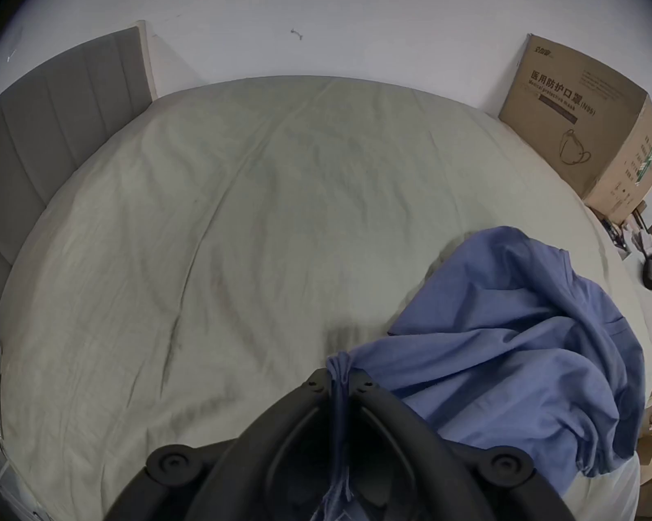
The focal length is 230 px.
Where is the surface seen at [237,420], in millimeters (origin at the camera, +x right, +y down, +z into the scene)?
(-59, 102, 120)

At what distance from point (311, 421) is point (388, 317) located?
0.116 m

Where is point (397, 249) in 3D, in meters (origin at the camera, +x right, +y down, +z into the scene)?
(0.066, -0.011, 0.207)

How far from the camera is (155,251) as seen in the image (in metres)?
0.190

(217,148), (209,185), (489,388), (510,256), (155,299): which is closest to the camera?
(489,388)

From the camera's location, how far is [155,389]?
122 millimetres

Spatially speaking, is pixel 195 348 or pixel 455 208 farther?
pixel 455 208

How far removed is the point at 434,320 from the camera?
0.164 meters

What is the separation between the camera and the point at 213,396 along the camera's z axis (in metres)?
0.127

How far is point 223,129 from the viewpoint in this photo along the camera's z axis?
0.347 meters

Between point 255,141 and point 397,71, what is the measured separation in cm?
74.7

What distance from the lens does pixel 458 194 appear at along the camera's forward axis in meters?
0.272

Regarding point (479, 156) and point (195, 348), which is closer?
point (195, 348)

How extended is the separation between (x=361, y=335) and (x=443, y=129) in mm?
503

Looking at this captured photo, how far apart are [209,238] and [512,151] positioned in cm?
72.0

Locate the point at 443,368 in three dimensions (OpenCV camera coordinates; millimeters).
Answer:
(79, 73, 132)

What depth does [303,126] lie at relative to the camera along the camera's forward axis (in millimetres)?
355

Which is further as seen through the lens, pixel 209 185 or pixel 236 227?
pixel 209 185

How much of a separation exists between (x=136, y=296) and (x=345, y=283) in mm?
188

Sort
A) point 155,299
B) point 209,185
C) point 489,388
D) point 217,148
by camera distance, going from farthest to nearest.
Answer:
point 217,148 > point 209,185 > point 155,299 > point 489,388

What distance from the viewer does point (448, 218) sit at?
24.0cm

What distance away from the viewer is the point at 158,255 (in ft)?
0.617

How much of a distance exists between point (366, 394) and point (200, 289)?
155mm
